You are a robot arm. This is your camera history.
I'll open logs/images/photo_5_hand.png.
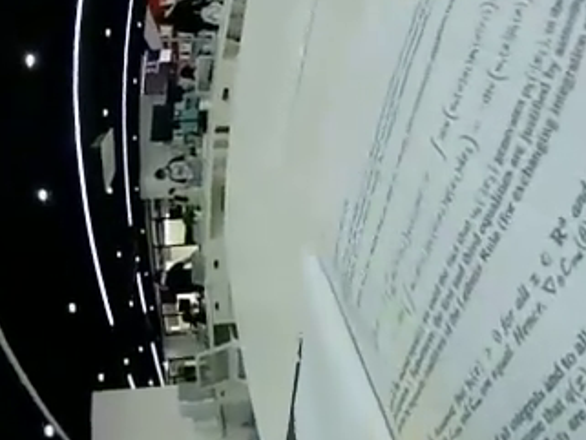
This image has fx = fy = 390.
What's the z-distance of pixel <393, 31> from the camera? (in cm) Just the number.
10.4
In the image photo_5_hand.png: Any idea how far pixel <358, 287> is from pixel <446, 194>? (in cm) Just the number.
5.6
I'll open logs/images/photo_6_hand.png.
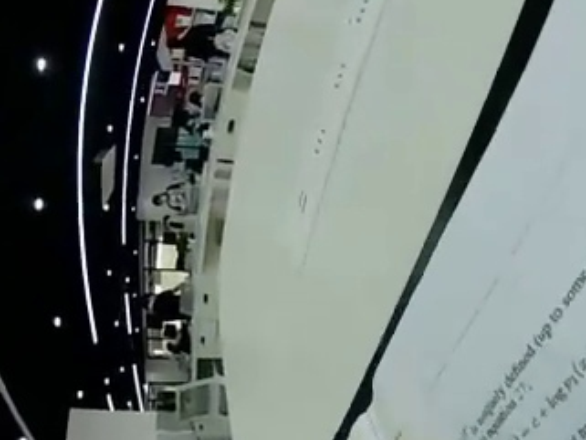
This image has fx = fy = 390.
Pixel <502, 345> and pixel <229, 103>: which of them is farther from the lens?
pixel <229, 103>
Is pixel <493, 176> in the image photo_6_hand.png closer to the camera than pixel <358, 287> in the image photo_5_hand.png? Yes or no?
yes
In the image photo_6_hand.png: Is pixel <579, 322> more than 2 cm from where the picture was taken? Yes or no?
yes
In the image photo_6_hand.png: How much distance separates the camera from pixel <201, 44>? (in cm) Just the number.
382.3
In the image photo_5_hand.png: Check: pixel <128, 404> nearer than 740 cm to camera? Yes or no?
yes
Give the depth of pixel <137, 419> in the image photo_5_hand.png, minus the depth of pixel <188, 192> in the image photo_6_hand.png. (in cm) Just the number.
-185.4
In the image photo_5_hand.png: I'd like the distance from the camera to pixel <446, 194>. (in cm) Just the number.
7.9
